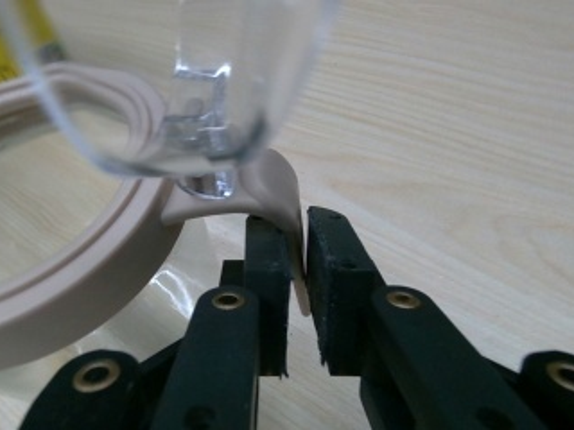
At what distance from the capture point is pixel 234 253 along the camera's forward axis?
0.177 meters

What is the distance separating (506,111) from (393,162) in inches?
3.00

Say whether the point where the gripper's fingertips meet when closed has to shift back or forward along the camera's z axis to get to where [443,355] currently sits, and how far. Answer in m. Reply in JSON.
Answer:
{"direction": "back", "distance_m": 0.053}

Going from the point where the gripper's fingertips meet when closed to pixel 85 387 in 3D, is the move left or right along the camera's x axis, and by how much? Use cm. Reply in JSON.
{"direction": "left", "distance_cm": 2.9}

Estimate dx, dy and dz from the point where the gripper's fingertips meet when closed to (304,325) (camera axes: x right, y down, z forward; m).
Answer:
(0.006, 0.038, 0.044)

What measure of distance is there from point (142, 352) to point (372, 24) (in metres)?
0.268

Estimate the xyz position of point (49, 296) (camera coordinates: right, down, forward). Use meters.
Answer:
(-0.050, 0.017, 0.078)

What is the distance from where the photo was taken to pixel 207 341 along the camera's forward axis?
0.059 meters

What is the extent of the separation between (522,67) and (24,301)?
0.940 ft

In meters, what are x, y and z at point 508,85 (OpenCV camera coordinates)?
(0.131, -0.077, 0.240)

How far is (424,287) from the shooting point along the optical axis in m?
0.164

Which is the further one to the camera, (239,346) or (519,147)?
(519,147)

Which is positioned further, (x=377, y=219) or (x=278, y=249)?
(x=377, y=219)

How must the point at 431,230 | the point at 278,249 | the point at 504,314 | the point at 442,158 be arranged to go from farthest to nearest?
the point at 442,158 → the point at 431,230 → the point at 504,314 → the point at 278,249

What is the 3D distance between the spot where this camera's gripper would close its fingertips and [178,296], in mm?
78

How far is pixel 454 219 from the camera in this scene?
18.4 cm

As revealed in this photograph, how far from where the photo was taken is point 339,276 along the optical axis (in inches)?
3.00

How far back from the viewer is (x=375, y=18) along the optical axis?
29.4 cm

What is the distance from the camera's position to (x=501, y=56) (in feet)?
0.845

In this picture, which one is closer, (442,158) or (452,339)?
(452,339)

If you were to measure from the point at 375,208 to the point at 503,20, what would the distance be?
196mm

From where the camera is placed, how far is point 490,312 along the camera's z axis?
0.157 metres

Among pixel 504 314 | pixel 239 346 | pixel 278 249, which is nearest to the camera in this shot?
pixel 239 346

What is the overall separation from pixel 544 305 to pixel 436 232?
0.158 feet

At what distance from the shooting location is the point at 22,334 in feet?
0.257

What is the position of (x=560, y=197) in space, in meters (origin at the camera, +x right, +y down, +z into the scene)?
(0.126, -0.008, 0.189)

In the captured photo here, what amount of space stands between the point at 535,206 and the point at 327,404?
131mm
